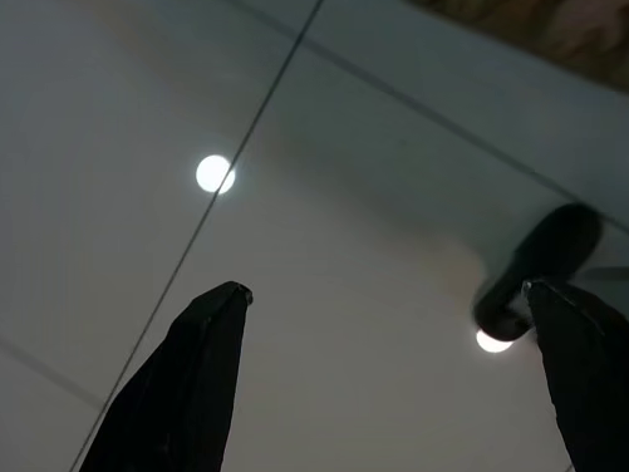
Input: I'd like the distance from the camera to pixel [350, 91]. Measure in inches. Reply in plain English.
Output: I'd estimate 24.5 inches.
Input: How far away does pixel [324, 306] sit from the point where this was shot, in inches? Reply in plain English.
Output: Close to 26.2 inches.
Input: Depth to pixel [175, 294], please. Measure in inches. Reply in plain English.
Output: Around 27.6 inches.
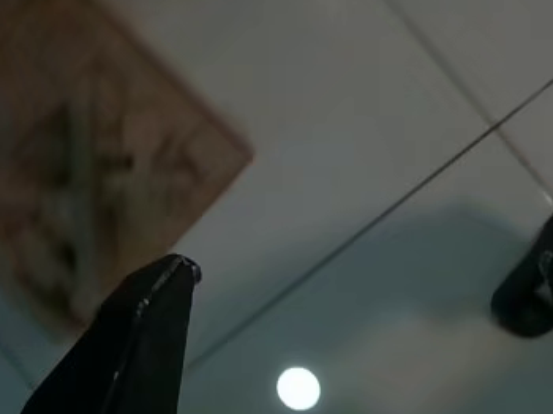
Input: I'd like the distance from the camera to pixel [515, 335]. Measure in inches. Reply in plain English.
Output: I'd estimate 24.0 inches.
Input: How far away does pixel [349, 144] sit from the point where this was shot, in inches? Reply in plain English.
Output: Close to 24.8 inches.
Input: Depth to pixel [512, 136], please. Measure in inches. Reply in plain English.
Output: Around 23.6 inches.
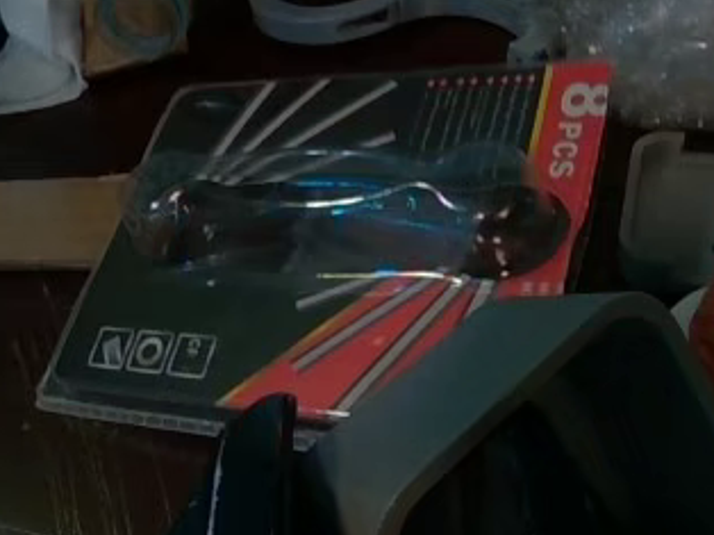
Input: I'd like the distance from the camera to pixel [517, 363]. Measure in inches. Reply in plain English.
Output: I'd estimate 3.7 inches.
Input: How far away does pixel [455, 431] sit from the point where this was shot, in inches? Reply in plain English.
Output: Close to 3.4 inches.
Input: Depth to pixel [48, 287], please. Measure in inches. Reply in plain English.
Output: Around 10.1 inches.
